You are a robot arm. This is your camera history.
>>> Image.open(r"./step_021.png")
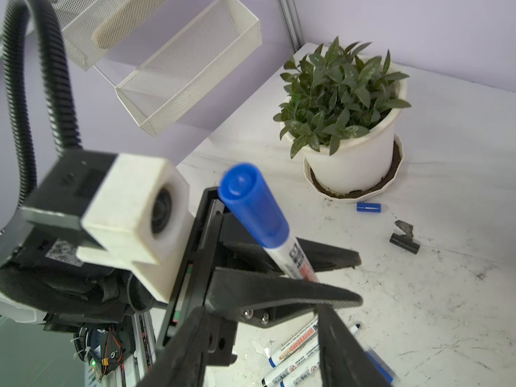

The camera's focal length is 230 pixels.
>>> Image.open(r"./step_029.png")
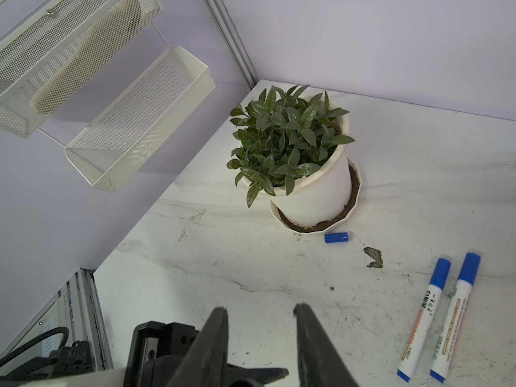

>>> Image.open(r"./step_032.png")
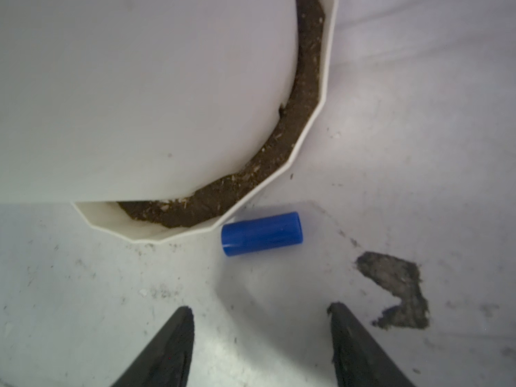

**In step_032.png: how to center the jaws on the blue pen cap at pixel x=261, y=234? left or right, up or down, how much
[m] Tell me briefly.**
0.002 m to the right and 0.026 m up, then it's aligned.

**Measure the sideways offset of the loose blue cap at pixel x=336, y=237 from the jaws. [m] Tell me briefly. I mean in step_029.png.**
Something like 0.124 m to the right.

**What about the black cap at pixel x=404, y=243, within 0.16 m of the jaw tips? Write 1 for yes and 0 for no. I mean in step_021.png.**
0

